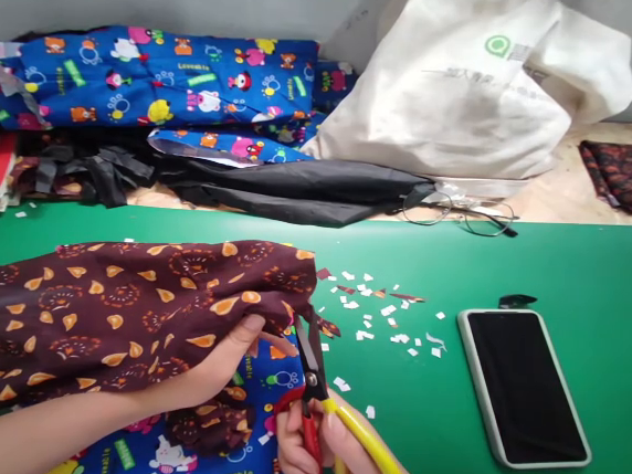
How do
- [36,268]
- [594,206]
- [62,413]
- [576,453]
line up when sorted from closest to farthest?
[62,413]
[36,268]
[576,453]
[594,206]

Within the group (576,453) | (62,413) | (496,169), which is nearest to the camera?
(62,413)

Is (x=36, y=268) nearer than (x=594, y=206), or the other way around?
(x=36, y=268)

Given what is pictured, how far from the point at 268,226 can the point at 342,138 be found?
0.138 meters

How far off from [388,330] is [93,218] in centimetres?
32.2

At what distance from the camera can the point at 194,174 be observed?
0.354 meters

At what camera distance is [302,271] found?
0.218 metres

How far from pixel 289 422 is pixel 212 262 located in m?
0.154

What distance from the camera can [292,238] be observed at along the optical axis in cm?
36.7

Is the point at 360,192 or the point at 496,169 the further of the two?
the point at 496,169

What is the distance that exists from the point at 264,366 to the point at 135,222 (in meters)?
0.220

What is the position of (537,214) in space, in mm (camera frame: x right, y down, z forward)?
(250, -32, 471)

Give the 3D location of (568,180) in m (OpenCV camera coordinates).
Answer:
(0.309, -0.091, 0.522)

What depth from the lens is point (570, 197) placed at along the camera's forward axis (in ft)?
1.653

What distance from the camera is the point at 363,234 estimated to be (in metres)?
0.389

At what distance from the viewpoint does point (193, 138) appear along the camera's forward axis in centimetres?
33.2

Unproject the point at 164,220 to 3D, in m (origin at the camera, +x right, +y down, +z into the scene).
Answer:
(-0.154, -0.023, 0.341)

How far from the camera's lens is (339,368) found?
1.016 ft

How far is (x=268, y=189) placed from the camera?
0.359m

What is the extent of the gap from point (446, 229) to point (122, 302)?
34.5 cm

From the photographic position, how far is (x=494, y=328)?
1.187 feet

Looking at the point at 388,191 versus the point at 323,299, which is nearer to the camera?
the point at 323,299

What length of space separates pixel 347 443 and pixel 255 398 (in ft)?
0.358
